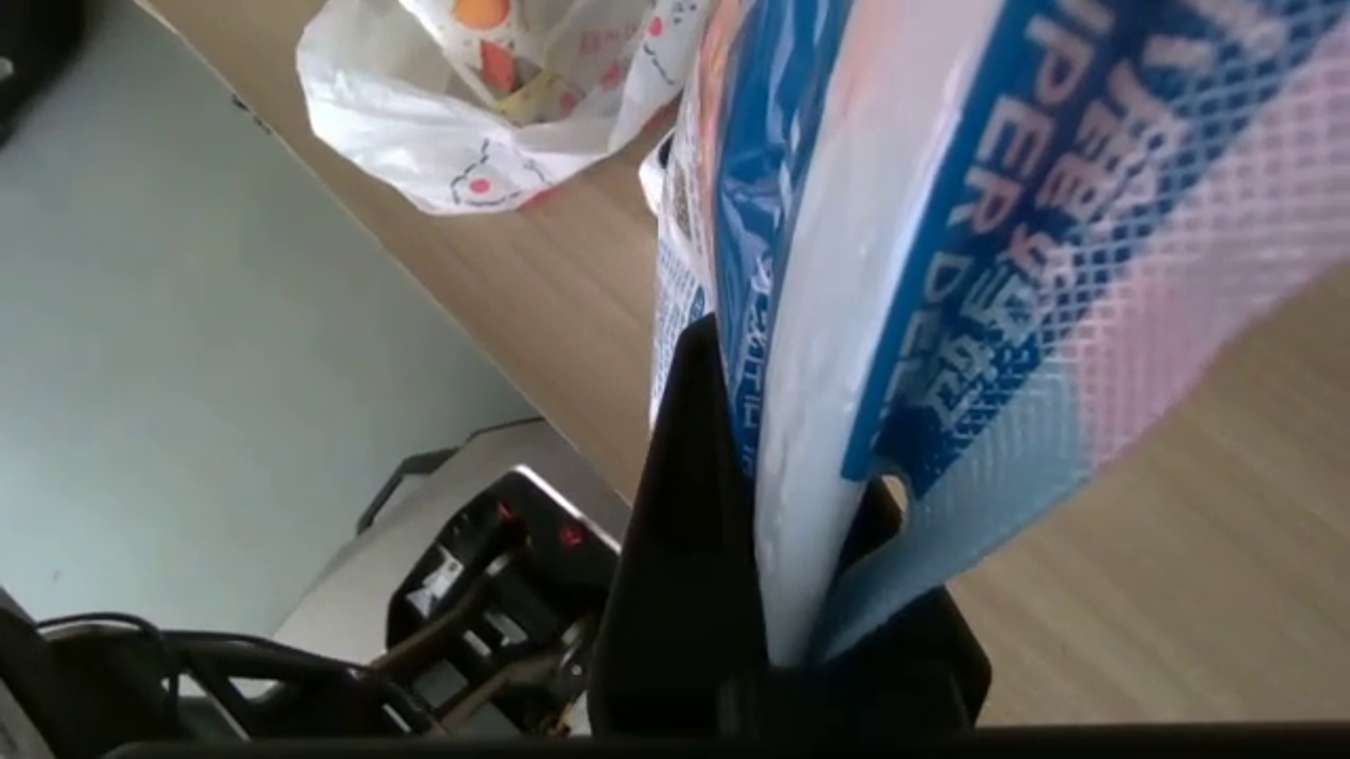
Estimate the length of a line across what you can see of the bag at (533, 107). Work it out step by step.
True span ≈ 22.0 cm
Opposite edges: (309, 107), (661, 107)
Span in pixels = 661 - 309 = 352 px
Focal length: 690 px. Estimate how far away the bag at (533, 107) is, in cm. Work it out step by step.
Depth = focal length * true span / span in pixels = 690 * 22.0 / 352 = 43.1 cm
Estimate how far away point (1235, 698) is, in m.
0.352
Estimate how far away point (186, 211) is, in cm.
155.7
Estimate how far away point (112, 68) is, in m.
1.699
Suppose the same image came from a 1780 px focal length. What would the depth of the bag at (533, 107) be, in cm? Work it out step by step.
Depth = focal length * true span / span in pixels = 1780 * 22.0 / 352 = 111.2 cm
